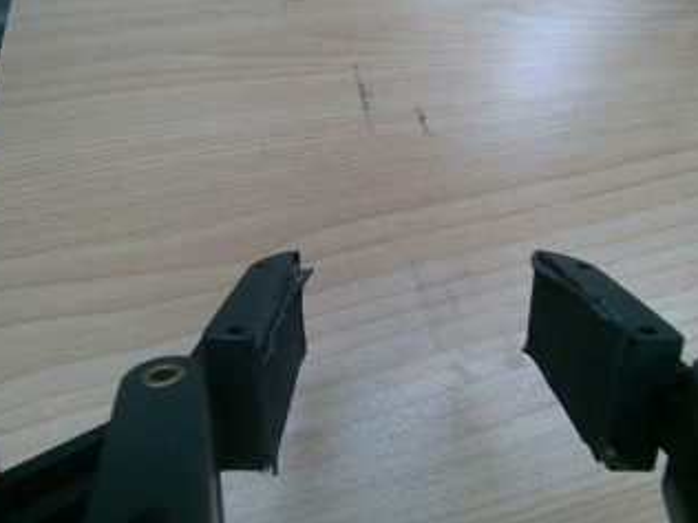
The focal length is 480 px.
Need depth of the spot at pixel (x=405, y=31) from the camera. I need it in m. Around 0.22 m.
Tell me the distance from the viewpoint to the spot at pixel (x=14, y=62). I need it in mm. Close to 216 mm.
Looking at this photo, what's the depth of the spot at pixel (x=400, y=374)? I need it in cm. Roughly 14 cm from the viewpoint.
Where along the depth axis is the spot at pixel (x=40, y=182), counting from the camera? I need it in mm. The spot at pixel (x=40, y=182) sits about 180 mm away.
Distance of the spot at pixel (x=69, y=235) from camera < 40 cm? yes
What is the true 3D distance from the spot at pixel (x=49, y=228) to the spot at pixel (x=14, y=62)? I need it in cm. About 10 cm apart.
